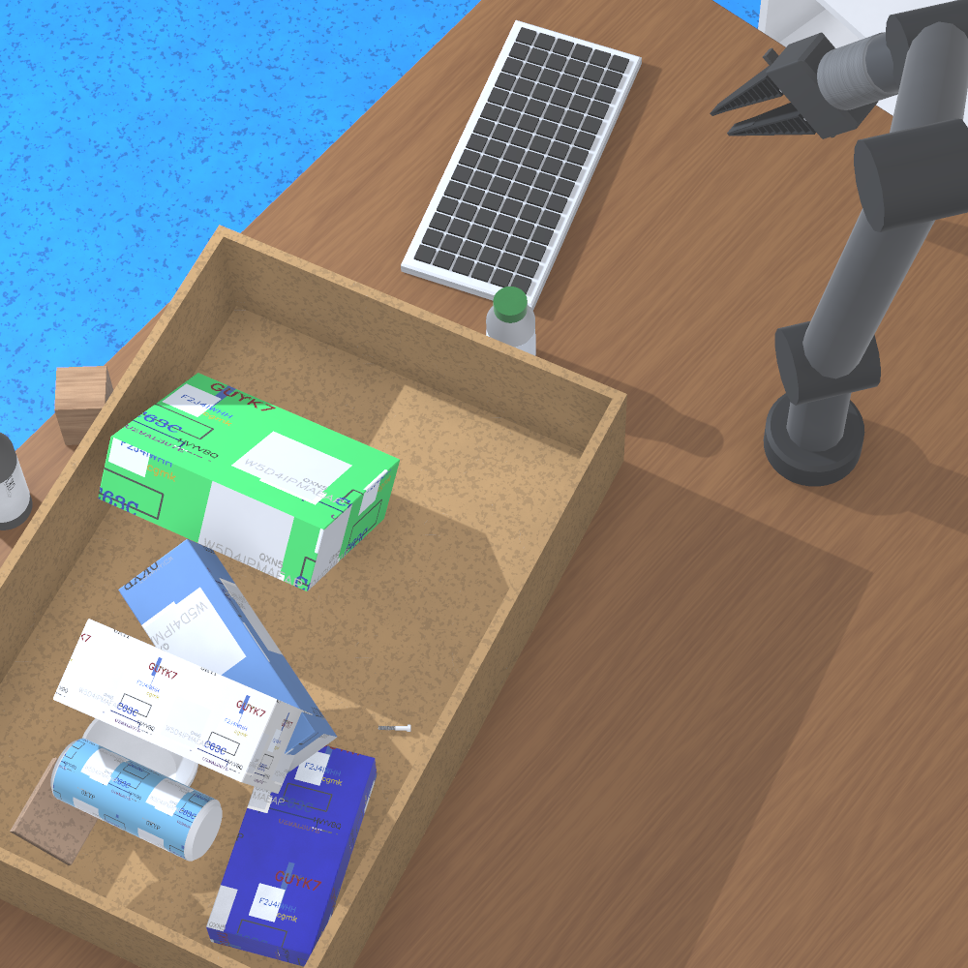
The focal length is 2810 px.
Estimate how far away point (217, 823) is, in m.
2.251
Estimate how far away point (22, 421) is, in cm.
361.6
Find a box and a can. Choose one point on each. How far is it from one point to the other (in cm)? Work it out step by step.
Box: pixel (292, 858), depth: about 230.3 cm
Can: pixel (136, 799), depth: about 223.0 cm
Difference across the image: about 13.1 cm
Depth difference = 230.3 - 223.0 = 7.3 cm
Distance = sqrt(difference across the image^2 + depth difference^2) = sqrt(13.1^2 + 7.3^2) = 15.0 cm
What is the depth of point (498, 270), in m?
2.594
